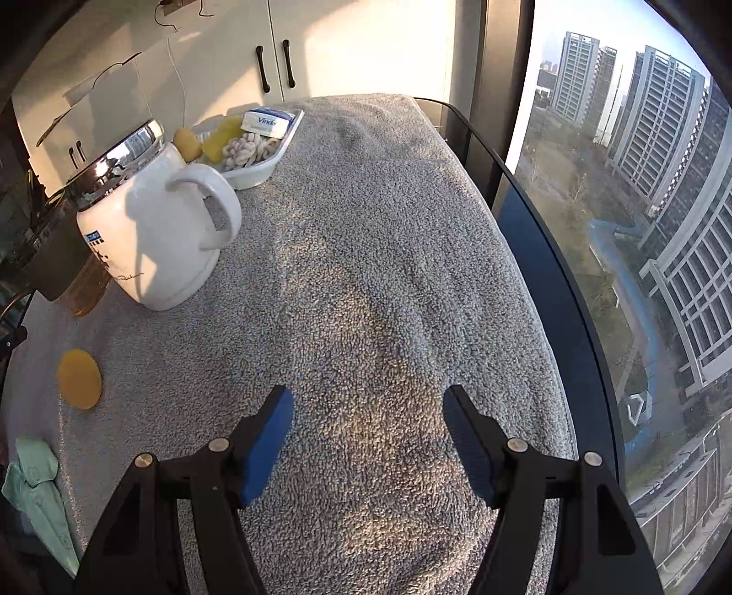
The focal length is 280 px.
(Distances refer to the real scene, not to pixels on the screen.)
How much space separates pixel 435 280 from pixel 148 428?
0.202m

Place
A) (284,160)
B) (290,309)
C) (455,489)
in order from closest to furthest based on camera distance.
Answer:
(455,489), (290,309), (284,160)

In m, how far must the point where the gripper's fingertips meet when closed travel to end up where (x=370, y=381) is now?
0.009

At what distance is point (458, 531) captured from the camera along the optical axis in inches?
3.75

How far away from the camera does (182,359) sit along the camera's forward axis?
0.146 metres

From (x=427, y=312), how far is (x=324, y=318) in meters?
0.059

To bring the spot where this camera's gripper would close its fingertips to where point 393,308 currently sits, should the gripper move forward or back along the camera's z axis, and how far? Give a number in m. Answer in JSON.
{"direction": "forward", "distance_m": 0.028}

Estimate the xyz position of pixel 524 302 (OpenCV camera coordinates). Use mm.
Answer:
(101, -10, 160)

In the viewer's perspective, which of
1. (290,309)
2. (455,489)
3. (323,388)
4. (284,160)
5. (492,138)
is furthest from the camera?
(492,138)

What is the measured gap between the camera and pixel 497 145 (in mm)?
535

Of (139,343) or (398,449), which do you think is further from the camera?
(139,343)

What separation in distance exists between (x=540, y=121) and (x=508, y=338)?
65.7cm

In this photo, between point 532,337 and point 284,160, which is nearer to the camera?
point 532,337

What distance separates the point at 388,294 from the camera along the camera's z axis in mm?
162

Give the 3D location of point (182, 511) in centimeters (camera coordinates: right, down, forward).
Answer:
(-9.8, 10.2, 9.8)

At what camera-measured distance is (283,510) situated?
4.08 inches

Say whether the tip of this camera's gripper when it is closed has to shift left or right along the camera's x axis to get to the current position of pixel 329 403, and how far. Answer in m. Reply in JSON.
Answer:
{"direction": "left", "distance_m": 0.019}

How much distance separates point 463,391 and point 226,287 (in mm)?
157

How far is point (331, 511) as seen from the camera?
0.341ft

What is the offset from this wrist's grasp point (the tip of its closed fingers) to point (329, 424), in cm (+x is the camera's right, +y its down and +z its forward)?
(-1.9, 1.4, -0.3)

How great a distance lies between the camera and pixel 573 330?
0.500ft

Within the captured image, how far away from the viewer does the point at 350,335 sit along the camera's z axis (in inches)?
6.00

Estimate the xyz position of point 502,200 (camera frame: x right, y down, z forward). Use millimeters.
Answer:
(128, -111, 227)

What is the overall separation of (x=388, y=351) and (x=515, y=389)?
7.2 cm

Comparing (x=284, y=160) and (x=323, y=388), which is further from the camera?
(x=284, y=160)

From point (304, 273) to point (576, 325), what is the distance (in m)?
0.189

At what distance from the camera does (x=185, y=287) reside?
0.539ft
